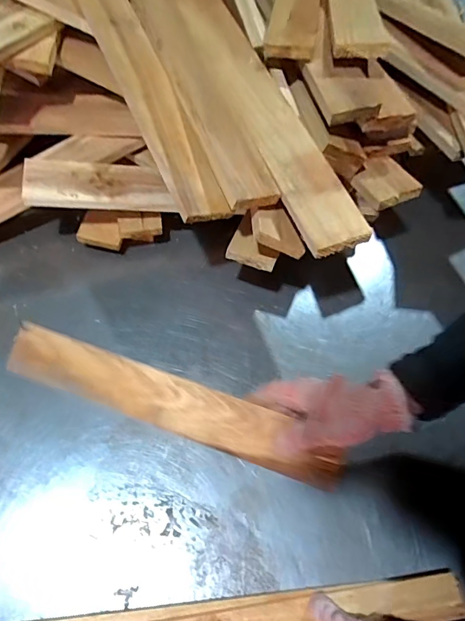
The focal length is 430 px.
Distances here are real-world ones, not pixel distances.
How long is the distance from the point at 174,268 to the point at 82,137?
0.708 ft

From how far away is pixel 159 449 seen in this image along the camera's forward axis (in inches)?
19.40

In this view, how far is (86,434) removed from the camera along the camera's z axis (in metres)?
0.496

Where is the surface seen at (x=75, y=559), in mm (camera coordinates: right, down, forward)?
(-173, 275, 432)

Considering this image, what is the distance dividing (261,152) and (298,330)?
0.223m

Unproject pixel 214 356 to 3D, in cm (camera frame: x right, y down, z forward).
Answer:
(-2.6, 6.4, 55.8)

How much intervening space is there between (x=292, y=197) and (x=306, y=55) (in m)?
0.206

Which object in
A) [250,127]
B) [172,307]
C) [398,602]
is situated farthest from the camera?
[172,307]

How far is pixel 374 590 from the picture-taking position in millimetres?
414

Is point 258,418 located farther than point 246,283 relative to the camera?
No

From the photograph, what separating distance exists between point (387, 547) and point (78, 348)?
40.9cm

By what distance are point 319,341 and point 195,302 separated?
6.89 inches

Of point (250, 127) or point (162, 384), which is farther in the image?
point (250, 127)

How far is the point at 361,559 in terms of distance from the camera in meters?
0.451

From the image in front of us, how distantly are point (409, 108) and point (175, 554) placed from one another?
57.3 cm

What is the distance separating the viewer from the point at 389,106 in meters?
0.525

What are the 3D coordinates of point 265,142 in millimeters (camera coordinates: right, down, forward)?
(35, -189, 517)

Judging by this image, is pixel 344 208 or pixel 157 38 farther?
pixel 157 38

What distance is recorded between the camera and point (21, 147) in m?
0.674

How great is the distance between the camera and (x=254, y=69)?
569 millimetres

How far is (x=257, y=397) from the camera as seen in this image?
1.460 ft

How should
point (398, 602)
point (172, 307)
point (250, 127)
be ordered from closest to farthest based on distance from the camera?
point (398, 602), point (250, 127), point (172, 307)

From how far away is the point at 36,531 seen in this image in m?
0.444
